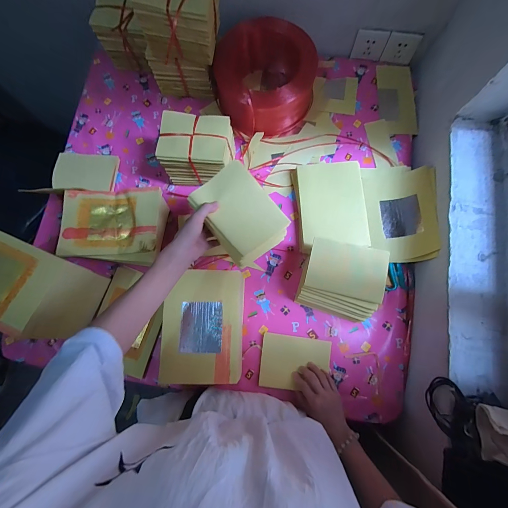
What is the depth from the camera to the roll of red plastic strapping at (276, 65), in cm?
70.0
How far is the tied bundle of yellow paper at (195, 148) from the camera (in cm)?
66.9
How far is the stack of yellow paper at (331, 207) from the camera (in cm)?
67.5
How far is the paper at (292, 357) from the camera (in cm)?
62.2
